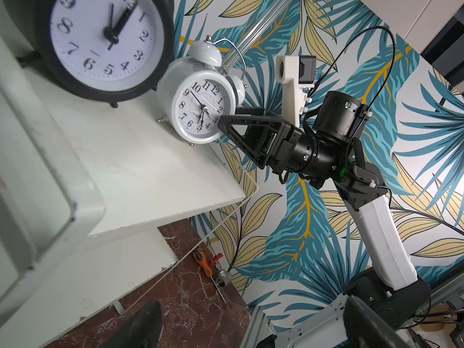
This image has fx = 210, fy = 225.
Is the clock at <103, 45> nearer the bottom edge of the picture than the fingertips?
No
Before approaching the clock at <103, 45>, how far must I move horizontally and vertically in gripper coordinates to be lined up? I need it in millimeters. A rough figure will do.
103 mm left, 105 mm up
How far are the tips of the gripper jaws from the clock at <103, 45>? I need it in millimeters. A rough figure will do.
Around 184 mm
